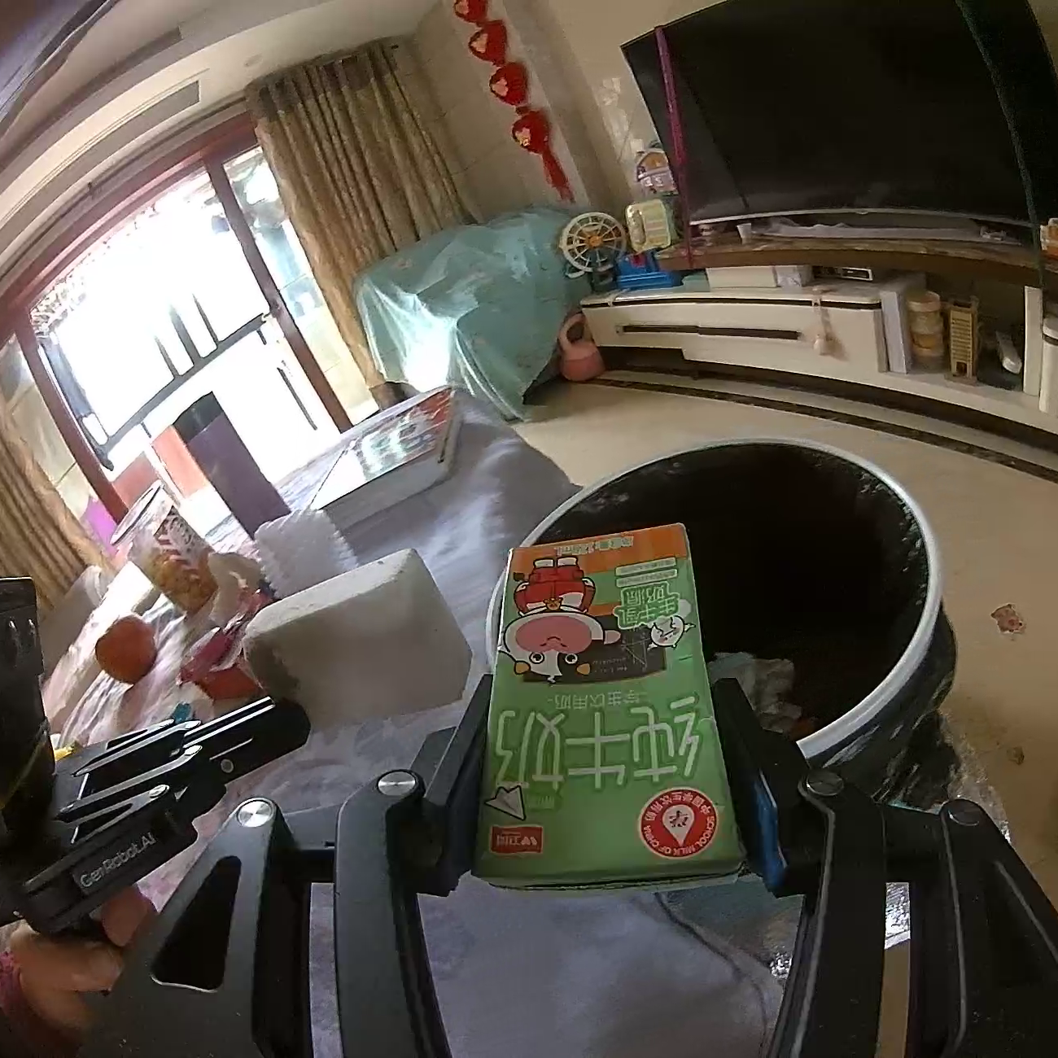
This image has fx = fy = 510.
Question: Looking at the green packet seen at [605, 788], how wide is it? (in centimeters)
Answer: 4.4 cm

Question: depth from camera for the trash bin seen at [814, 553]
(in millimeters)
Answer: 257 mm

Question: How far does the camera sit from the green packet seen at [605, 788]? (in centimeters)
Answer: 8.5 cm

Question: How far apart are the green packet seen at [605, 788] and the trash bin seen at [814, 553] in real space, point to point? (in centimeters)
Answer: 21.0 cm

